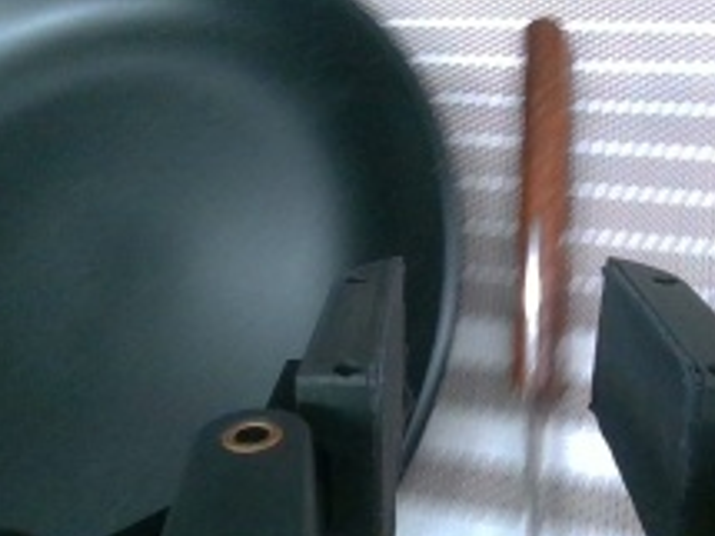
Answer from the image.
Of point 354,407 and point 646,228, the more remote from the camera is point 646,228.
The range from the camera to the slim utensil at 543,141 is eighteen centimetres.
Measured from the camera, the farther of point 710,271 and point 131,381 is point 131,381.
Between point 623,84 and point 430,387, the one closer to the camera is point 430,387.
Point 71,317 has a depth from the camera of twenty centimetres.
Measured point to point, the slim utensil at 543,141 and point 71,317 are thirteen centimetres apart.
